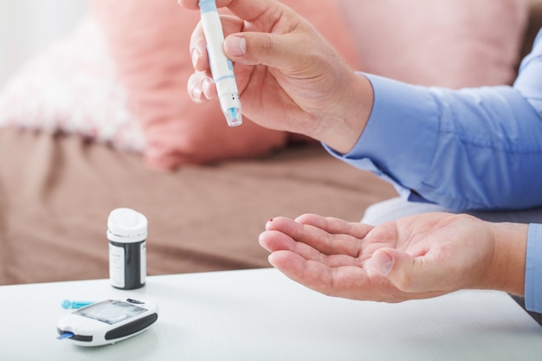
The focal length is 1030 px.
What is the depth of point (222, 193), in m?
1.24
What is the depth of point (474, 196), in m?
0.94
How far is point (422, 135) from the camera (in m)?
0.94
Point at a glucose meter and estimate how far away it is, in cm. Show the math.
Location: (107, 321)
Opposite edges: (57, 331), (158, 311)
Apparent span = √((158 − 57)² + (331 − 311)²) = 103 px
Physical span ≈ 7.5 cm
Distance = focal length × physical span / apparent span = 1030 × 7.5 / 103 = 75.0 cm
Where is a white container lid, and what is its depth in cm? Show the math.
Location: (126, 226)
Opposite edges: (107, 222), (146, 229)
Apparent span = √((146 − 107)² + (229 − 222)²) = 40 px
Physical span ≈ 3.2 cm
Distance = focal length × physical span / apparent span = 1030 × 3.2 / 40 = 82.4 cm
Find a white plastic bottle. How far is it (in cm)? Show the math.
Location: (127, 248)
Opposite edges: (125, 208), (128, 288)
Apparent span = √((128 − 125)² + (288 − 208)²) = 80 px
Physical span ≈ 6.5 cm
Distance = focal length × physical span / apparent span = 1030 × 6.5 / 80 = 83.7 cm
